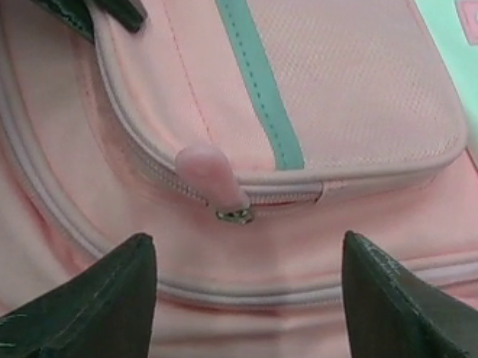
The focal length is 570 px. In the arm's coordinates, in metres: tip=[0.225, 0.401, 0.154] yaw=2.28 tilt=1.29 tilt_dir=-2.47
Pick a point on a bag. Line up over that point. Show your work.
Bag: pixel (420, 38)
Spot straight below the gripper: (228, 292)
Gap right in the picture ≈ 0.080 m
Gap up in the picture ≈ 0.110 m
Picture right, in the arm's axes = (cos(yaw), sin(yaw)) = (cos(2.28), sin(2.28)) = (-0.651, 0.759)
Picture up, in the arm's axes = (-sin(yaw), cos(yaw)) = (-0.759, -0.651)
Move = gap right × picture right + gap up × picture up = 0.080 × (-0.651, 0.759) + 0.110 × (-0.759, -0.651) = (-0.136, -0.011) m
Target = tip + move = (0.225, 0.401) + (-0.136, -0.011) = (0.089, 0.390) m
Length of the move = √((-0.136)² + (-0.011)²) = 0.136 m
Lined up to begin with (within 0.02 m)? 0.136 ≥ 0.02, so no
